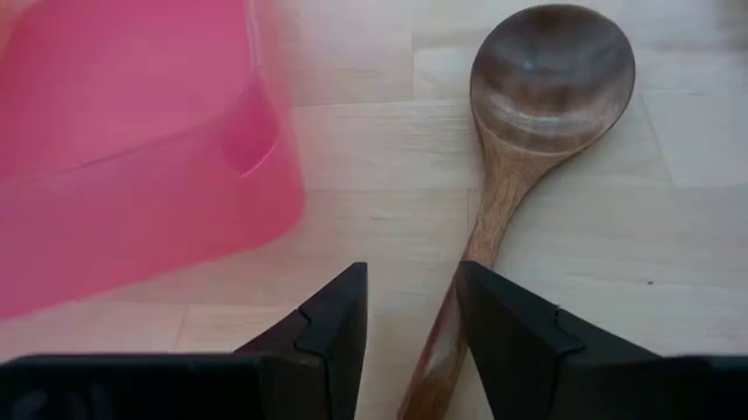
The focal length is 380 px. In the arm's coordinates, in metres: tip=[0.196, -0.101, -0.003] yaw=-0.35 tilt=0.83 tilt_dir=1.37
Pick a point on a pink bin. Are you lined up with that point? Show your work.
Pink bin: pixel (127, 152)
Going straight down, the gripper lands at: (416, 291)
Offset right in the image ~ -0.127 m
Offset up in the image ~ 0.069 m
Image right, in the arm's axes = (cos(yaw), sin(yaw)) = (cos(-0.35), sin(-0.35)) = (0.939, -0.343)
Image up, in the arm's axes = (-sin(yaw), cos(yaw)) = (0.343, 0.939)
Move = offset right * image right + offset up * image up = -0.127 * (0.939, -0.343) + 0.069 * (0.343, 0.939) = (-0.096, 0.108) m
Target = tip + move = (0.196, -0.101) + (-0.096, 0.108) = (0.100, 0.007) m
Length of the move = sqrt((-0.096)**2 + 0.108**2) = 0.144 m
Lined up (within 0.02 m)? 0.144 >= 0.02, so no
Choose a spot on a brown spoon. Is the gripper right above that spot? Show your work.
Brown spoon: pixel (532, 128)
Going straight down, the gripper lands at: (416, 291)
Offset right in the image ~ 0.043 m
Offset up in the image ~ 0.052 m
Image right, in the arm's axes = (cos(yaw), sin(yaw)) = (cos(-0.35), sin(-0.35)) = (0.939, -0.343)
Image up, in the arm's axes = (-sin(yaw), cos(yaw)) = (0.343, 0.939)
Move = offset right * image right + offset up * image up = 0.043 * (0.939, -0.343) + 0.052 * (0.343, 0.939) = (0.058, 0.034) m
Target = tip + move = (0.196, -0.101) + (0.058, 0.034) = (0.254, -0.067) m
Length of the move = sqrt(0.058**2 + 0.034**2) = 0.067 m
Lined up (within 0.02 m)? 0.067 >= 0.02, so no
